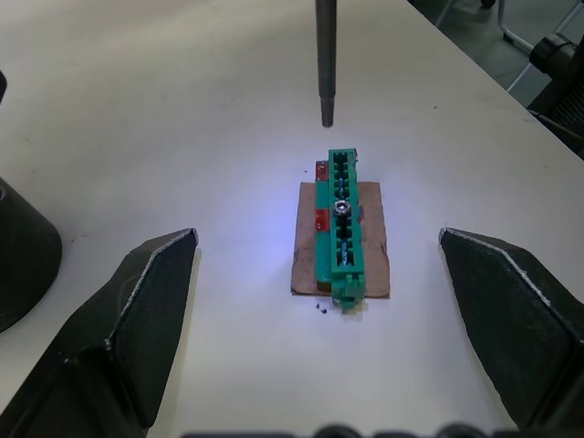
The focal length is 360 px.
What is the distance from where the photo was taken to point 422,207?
112mm

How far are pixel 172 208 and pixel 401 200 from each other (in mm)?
75

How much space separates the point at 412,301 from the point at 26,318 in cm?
10.8

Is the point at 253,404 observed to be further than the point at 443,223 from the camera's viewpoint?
No

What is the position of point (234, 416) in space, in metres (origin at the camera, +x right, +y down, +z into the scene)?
(-0.013, 0.046, 0.082)

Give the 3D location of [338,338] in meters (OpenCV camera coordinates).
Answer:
(0.012, 0.031, 0.091)

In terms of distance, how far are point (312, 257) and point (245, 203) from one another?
0.103ft

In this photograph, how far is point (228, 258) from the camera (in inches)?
4.21

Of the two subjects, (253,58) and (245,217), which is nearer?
(245,217)

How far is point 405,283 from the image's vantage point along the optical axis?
0.098 meters

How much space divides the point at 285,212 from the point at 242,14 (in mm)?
140

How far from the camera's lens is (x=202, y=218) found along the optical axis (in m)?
0.116

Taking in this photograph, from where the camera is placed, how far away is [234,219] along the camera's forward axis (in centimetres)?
11.5

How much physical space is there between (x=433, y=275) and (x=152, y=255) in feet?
0.240

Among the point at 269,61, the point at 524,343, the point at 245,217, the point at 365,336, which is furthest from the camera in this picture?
the point at 269,61

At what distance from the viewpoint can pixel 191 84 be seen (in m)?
0.160

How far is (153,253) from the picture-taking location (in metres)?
0.080

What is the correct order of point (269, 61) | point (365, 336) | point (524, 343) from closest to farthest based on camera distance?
1. point (524, 343)
2. point (365, 336)
3. point (269, 61)

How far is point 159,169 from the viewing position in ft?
0.429

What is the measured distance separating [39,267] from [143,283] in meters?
0.050

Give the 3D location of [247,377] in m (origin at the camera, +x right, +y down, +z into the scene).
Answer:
(-0.011, 0.039, 0.087)

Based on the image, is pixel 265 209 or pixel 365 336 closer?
pixel 365 336

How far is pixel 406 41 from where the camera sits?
0.168 metres
